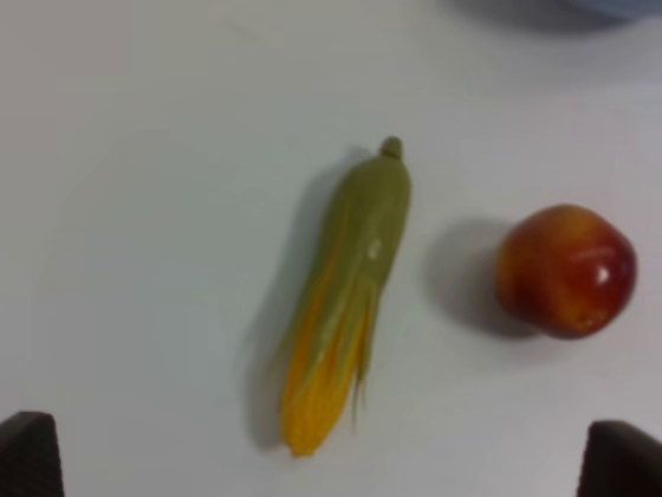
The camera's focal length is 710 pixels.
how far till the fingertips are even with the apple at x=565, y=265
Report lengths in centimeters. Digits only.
25.6
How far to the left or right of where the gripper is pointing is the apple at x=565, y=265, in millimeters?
right 145
